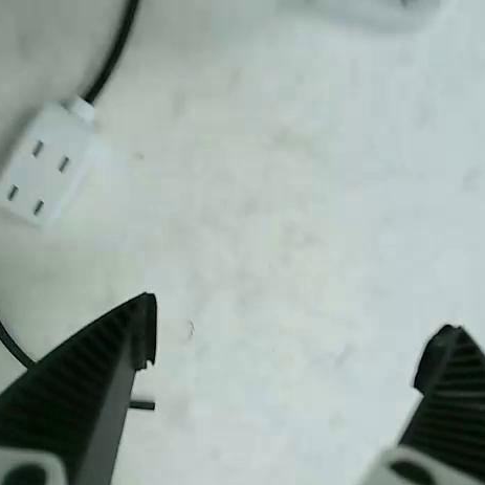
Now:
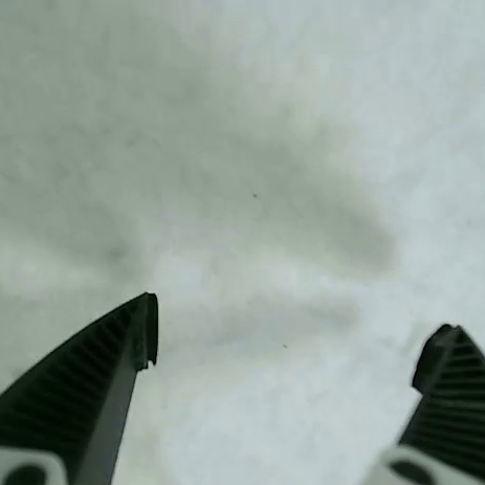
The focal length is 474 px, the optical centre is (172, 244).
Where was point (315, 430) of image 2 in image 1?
[280, 394]
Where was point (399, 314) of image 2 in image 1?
[333, 322]
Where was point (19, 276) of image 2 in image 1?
[118, 276]
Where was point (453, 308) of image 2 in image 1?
[363, 321]
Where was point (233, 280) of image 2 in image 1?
[242, 291]
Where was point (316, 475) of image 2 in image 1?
[278, 428]
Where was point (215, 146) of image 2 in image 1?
[242, 215]
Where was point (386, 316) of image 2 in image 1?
[326, 322]
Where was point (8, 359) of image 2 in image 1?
hidden
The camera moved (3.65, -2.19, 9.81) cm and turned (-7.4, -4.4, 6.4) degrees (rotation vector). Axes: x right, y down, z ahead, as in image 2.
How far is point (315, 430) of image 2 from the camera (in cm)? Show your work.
In image 1: (280, 394)
Lens distortion: small
Without the rotation = (280, 394) rotated by (7.4, 4.4, -6.4) degrees = (328, 317)
Shift in y = 317 - 430 = -113 px
Pixels from centre = 317 - 244 = 73 px
Depth = (focal length * move down - pixels from centre * move ahead) / shift = (474 * (-2.19) - 73 * 9.81) / (-113) = (-1038.06 - 716.13) / (-113) = -1754.19 / (-113) = 15.5 cm
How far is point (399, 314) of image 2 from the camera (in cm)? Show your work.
In image 1: (333, 322)
Lens distortion: small
Without the rotation = (333, 322) rotated by (7.4, 4.4, -6.4) degrees = (377, 241)
Shift in y = 241 - 314 = -73 px
Pixels from centre = 241 - 244 = -3 px
Depth = (focal length * move down - pixels from centre * move ahead) / shift = (474 * (-2.19) - (-3) * 9.81) / (-73) = (-1038.06 - (-29.43)) / (-73) = -1008.63 / (-73) = 13.8 cm
